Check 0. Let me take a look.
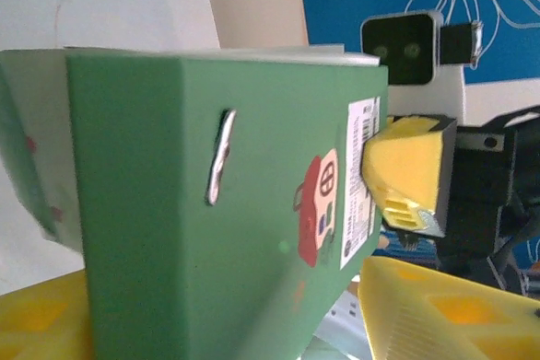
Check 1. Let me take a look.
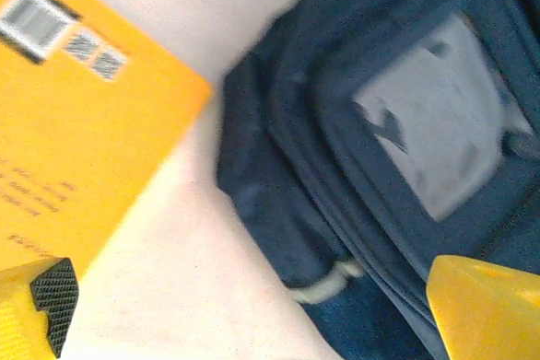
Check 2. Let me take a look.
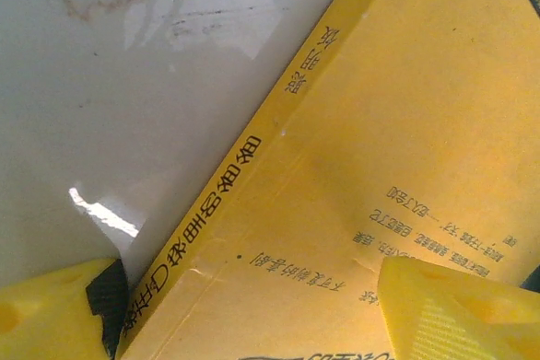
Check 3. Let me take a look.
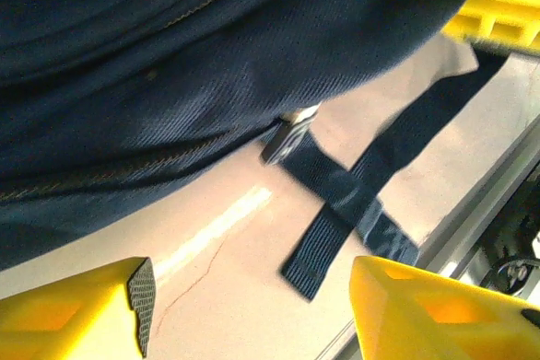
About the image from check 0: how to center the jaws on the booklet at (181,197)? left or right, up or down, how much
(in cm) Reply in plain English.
Move 1.1 centimetres to the left and 4.1 centimetres up.
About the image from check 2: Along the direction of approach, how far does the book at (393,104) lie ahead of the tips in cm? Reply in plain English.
About 1.1 centimetres along the axis.
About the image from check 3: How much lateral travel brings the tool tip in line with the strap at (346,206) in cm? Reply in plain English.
Roughly 5.2 centimetres to the right for the strap at (346,206).
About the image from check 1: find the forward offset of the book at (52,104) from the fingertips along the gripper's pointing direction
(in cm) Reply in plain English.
12.3 centimetres.
